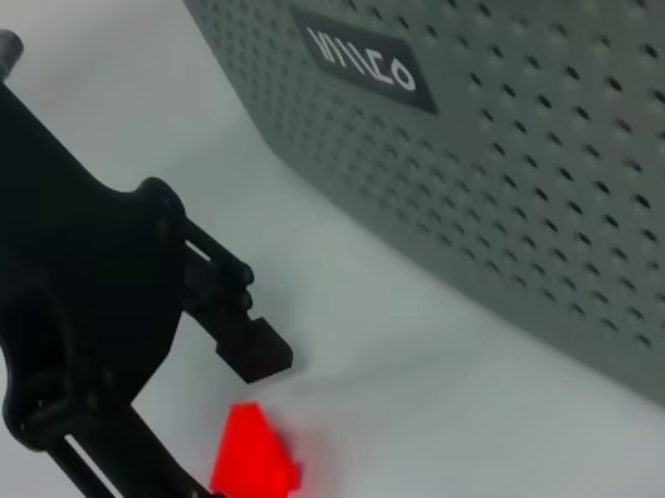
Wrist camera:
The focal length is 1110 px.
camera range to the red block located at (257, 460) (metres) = 0.32
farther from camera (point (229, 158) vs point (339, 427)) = point (229, 158)
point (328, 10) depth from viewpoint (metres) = 0.28
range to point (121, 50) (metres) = 0.56
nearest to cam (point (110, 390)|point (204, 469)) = point (110, 390)
